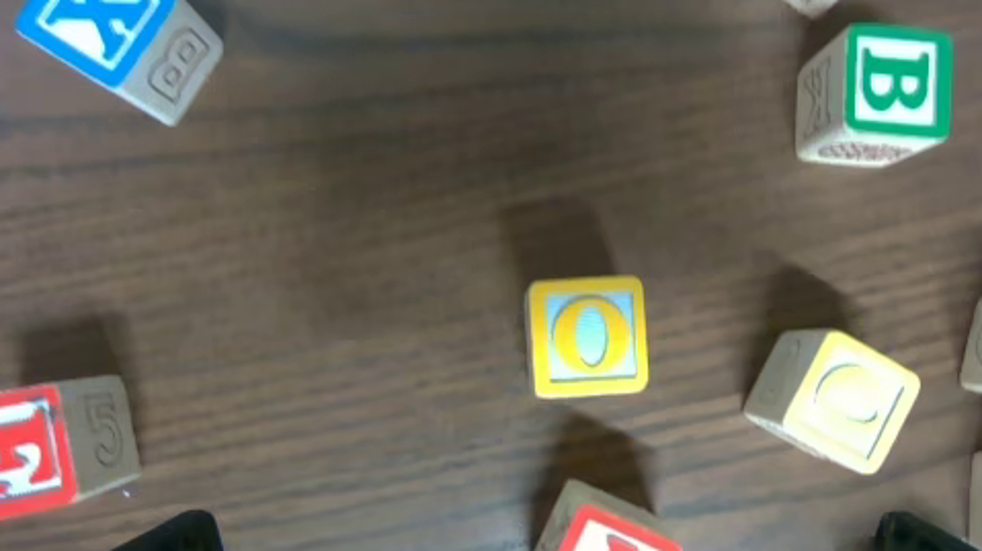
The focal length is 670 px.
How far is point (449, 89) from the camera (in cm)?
20.1
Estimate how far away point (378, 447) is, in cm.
19.6
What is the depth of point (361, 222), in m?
0.198
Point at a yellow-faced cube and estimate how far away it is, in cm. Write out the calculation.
Pixel: (587, 345)
Edge pixels: (527, 341), (644, 333)
Apparent size = √((644 − 527)² + (341 − 333)²) = 117 px
Actual size ≈ 3.0 cm
Depth = focal length × actual size ÷ apparent size = 670 × 3.0 ÷ 117 = 17.2 cm
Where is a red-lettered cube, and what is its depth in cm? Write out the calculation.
Pixel: (35, 441)
Edge pixels: (24, 387), (50, 509)
Apparent size = √((50 − 24)² + (509 − 387)²) = 125 px
Actual size ≈ 3.1 cm
Depth = focal length × actual size ÷ apparent size = 670 × 3.1 ÷ 125 = 16.6 cm
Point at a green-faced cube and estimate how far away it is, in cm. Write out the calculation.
Pixel: (878, 76)
Edge pixels: (798, 92), (949, 99)
Apparent size = √((949 − 798)² + (99 − 92)²) = 151 px
Actual size ≈ 4.1 cm
Depth = focal length × actual size ÷ apparent size = 670 × 4.1 ÷ 151 = 18.2 cm
